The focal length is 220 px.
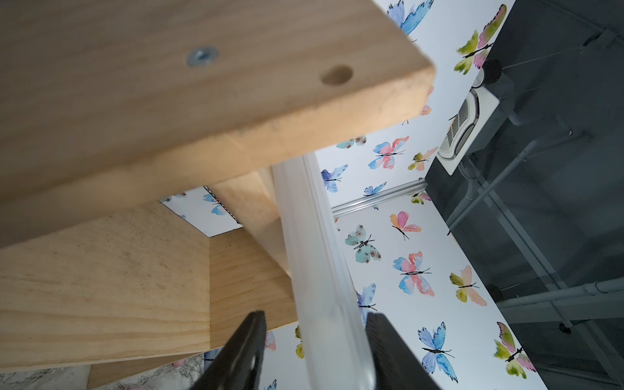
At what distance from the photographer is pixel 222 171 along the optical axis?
0.062m

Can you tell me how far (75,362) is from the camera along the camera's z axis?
19.1cm

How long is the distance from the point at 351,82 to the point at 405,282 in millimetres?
823

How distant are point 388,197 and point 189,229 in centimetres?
73.1

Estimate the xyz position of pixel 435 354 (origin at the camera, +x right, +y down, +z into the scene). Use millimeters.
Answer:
(364, 439, 658)

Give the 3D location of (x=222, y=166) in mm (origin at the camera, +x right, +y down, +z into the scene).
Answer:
(-26, -8, 61)

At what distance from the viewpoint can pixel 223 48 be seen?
0.245ft

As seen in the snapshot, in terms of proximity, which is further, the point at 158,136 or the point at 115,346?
the point at 115,346

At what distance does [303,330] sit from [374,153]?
2.264 feet

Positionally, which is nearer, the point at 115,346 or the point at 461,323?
the point at 115,346

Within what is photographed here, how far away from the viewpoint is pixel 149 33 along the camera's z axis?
0.086 m

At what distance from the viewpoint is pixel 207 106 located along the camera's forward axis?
0.061 m

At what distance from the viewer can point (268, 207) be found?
85 millimetres

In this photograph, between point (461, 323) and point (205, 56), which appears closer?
point (205, 56)

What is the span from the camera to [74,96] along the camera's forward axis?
0.070 m

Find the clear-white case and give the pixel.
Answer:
(314, 257)

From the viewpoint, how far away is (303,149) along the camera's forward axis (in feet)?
0.205

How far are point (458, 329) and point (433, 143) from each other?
0.563 metres
